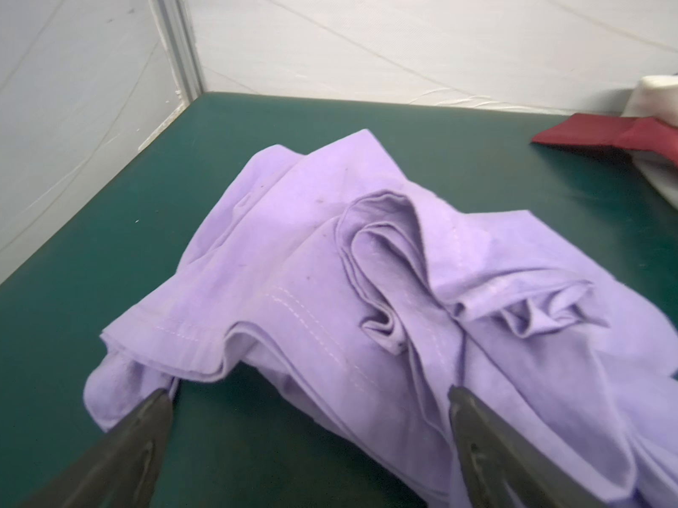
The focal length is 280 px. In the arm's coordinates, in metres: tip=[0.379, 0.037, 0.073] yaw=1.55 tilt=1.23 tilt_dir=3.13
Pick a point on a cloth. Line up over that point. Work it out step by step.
Cloth: pixel (380, 297)
Where the gripper would land: (312, 456)
Offset right in the image ≈ 0.035 m
Offset up in the image ≈ 0.052 m
Image right, in the arm's axes = (cos(yaw), sin(yaw)) = (cos(1.55), sin(1.55)) = (0.021, 1.000)
Image up, in the arm's axes = (-sin(yaw), cos(yaw)) = (-1.000, 0.021)
Move = offset right × image right + offset up × image up = 0.035 × (0.021, 1.000) + 0.052 × (-1.000, 0.021) = (-0.051, 0.036) m
Goal = tip + move = (0.379, 0.037) + (-0.051, 0.036) = (0.328, 0.073) m
Length of the move = √((-0.051)² + 0.036²) = 0.062 m
Lined up before the move (within 0.02 m)? 0.062 ≥ 0.02, so no
